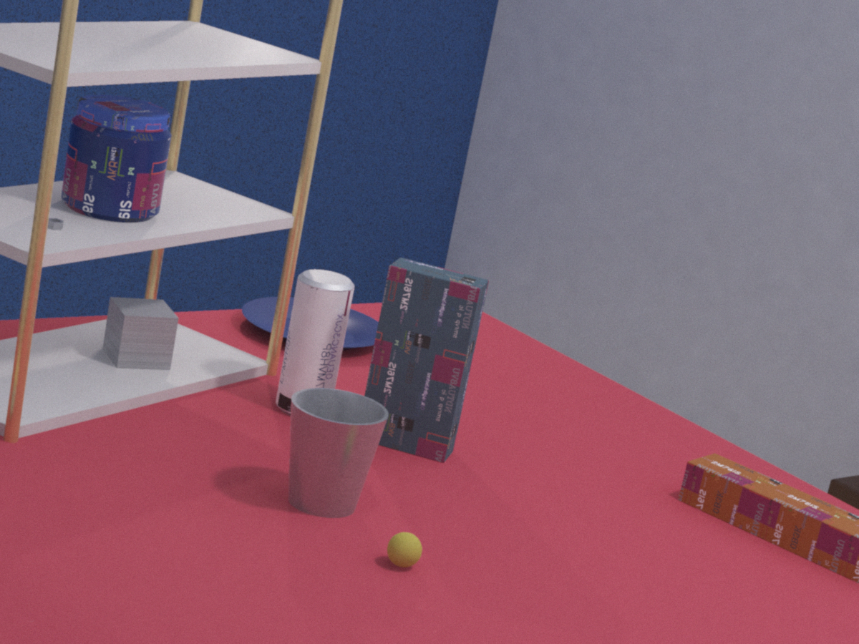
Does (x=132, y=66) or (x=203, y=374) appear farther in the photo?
(x=203, y=374)

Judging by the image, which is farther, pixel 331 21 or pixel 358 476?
pixel 331 21

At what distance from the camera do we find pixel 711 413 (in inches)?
183.44

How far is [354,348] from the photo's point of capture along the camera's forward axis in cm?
202.5

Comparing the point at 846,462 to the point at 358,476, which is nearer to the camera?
the point at 358,476

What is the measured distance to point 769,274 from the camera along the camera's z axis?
177.63 inches

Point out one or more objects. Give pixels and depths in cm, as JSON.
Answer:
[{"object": "cup", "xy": [331, 449], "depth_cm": 155.1}, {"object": "can", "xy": [315, 334], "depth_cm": 176.2}]

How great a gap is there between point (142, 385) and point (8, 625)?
48.7 centimetres

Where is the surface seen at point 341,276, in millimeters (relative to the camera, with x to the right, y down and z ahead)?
(-83, -43, 1785)

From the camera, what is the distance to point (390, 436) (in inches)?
69.17

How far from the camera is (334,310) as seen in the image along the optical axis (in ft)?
5.77

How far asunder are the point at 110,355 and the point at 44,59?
0.35 metres

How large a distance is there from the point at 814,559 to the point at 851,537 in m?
0.04

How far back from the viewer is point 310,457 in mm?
1559

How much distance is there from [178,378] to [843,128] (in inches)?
111.97

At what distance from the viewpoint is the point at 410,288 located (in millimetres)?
1718

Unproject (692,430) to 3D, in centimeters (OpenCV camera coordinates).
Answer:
(27.3, 11.3, 197.9)

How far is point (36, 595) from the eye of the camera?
4.423 ft
